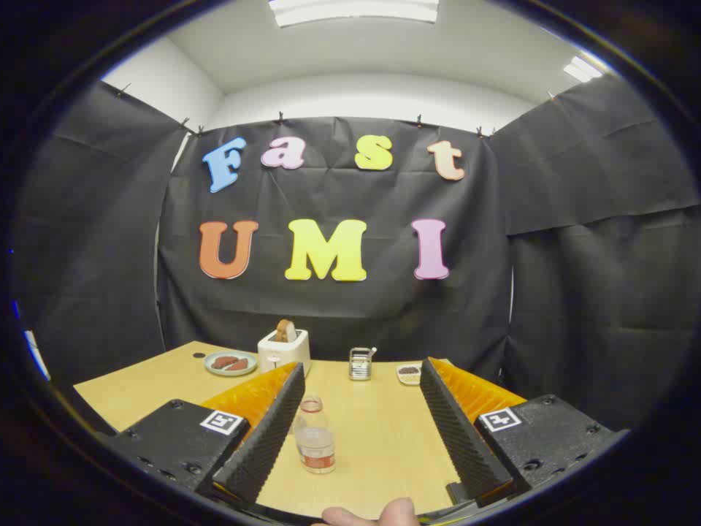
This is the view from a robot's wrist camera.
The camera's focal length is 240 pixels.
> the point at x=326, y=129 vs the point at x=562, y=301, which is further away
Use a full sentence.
Ranking the point at x=326, y=129 and the point at x=562, y=301 by depth, the farther comes out as the point at x=326, y=129.
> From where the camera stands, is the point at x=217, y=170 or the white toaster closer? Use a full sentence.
Between the point at x=217, y=170 and the white toaster, the lens is nearest to the white toaster.
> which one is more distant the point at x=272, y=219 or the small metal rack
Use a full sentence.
For the point at x=272, y=219 versus the small metal rack, the deeper object is the point at x=272, y=219.
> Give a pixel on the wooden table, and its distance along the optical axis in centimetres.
x=382, y=437, 36.6 centimetres
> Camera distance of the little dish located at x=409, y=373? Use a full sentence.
The camera depth at the little dish located at x=409, y=373 is 67.7 centimetres.
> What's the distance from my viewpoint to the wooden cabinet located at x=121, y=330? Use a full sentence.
The camera can't see the wooden cabinet from here.
